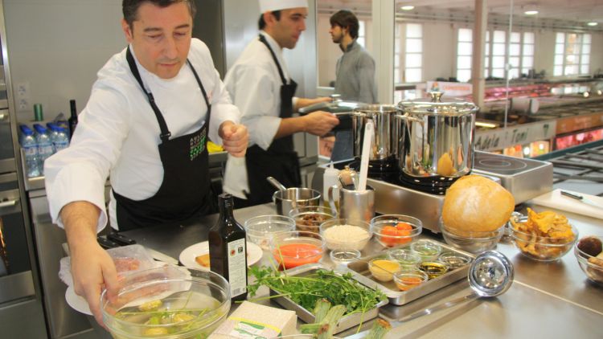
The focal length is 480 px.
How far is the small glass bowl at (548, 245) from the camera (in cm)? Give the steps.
Edges: (510, 235), (577, 237)
Real size: about 18.0 cm
Size in the image = sqrt((577 - 510)^2 + (237 - 235)^2) = 67 px
Depth = focal length * real size / size in the image = 480 * 18.0 / 67 = 129.0 cm
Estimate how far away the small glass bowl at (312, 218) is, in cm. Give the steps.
Edges: (290, 216), (335, 216)
Real size: about 14.9 cm
Size in the image = 335 - 290 = 45 px
Depth = focal length * real size / size in the image = 480 * 14.9 / 45 = 158.9 cm
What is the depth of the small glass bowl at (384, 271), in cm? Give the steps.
Edges: (368, 269), (400, 269)
Real size: about 7.7 cm
Size in the image = 400 - 368 = 32 px
Depth = focal length * real size / size in the image = 480 * 7.7 / 32 = 115.5 cm
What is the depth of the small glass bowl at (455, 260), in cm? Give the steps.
Edges: (438, 259), (472, 259)
Real size: about 8.7 cm
Size in the image = 472 - 438 = 34 px
Depth = focal length * real size / size in the image = 480 * 8.7 / 34 = 122.8 cm
